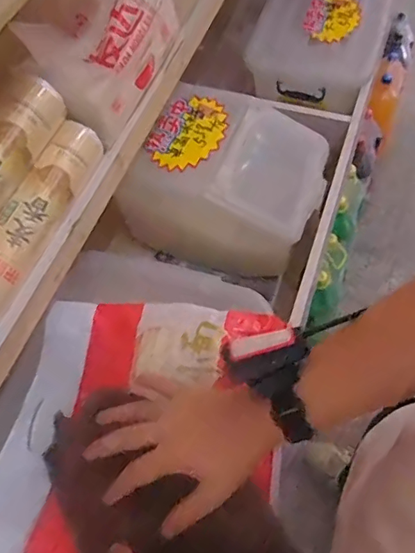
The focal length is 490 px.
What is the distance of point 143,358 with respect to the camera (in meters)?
0.55

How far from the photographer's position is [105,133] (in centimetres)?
60.6

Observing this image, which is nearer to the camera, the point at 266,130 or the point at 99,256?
the point at 99,256

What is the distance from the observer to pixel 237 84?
128.7 cm

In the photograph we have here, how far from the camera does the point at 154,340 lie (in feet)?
1.83

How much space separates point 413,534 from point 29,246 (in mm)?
432

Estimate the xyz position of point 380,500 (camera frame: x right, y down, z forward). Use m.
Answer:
(0.130, 0.167, 0.374)

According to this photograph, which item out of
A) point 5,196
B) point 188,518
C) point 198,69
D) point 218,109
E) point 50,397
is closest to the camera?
point 188,518

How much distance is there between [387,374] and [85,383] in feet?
1.12

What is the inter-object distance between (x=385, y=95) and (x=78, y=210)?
1189 millimetres

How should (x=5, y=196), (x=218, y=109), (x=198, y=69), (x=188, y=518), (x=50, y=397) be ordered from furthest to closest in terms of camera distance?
(x=198, y=69) → (x=218, y=109) → (x=50, y=397) → (x=5, y=196) → (x=188, y=518)

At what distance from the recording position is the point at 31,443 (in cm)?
56.0

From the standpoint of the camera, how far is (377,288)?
158.5 cm

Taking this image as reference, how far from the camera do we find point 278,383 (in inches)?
16.09

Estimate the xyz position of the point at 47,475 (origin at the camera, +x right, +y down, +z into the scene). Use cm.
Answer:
(-17.2, 21.4, 55.2)

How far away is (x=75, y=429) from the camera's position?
511mm

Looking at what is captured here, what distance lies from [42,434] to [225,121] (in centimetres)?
52.6

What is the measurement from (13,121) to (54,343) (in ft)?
0.85

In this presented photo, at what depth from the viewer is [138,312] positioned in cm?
58.7

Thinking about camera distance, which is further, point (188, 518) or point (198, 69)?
point (198, 69)

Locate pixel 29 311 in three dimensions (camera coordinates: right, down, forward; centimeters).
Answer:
(-19.3, 3.7, 54.8)

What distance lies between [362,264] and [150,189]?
1039 mm
